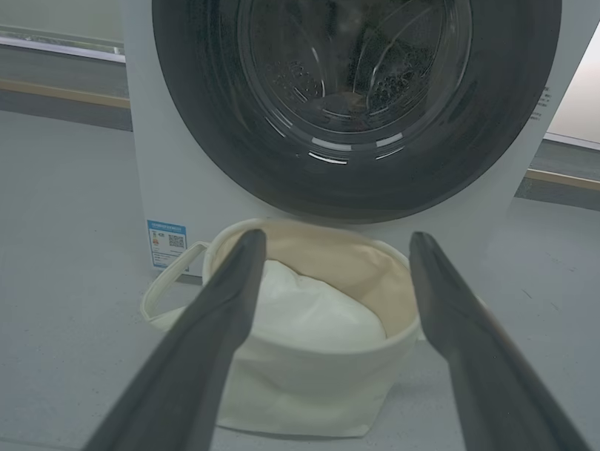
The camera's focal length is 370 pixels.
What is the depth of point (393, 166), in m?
0.539
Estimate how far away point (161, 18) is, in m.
0.423
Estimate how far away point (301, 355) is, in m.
0.407
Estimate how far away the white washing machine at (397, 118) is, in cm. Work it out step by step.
Physical size: about 61.0 cm
Edge pixels: (132, 118), (550, 118)
Apparent size = 550 - 132 = 418 px
Distance from the camera = focal length * physical size / apparent size = 370 * 61.0 / 418 = 54.0 cm
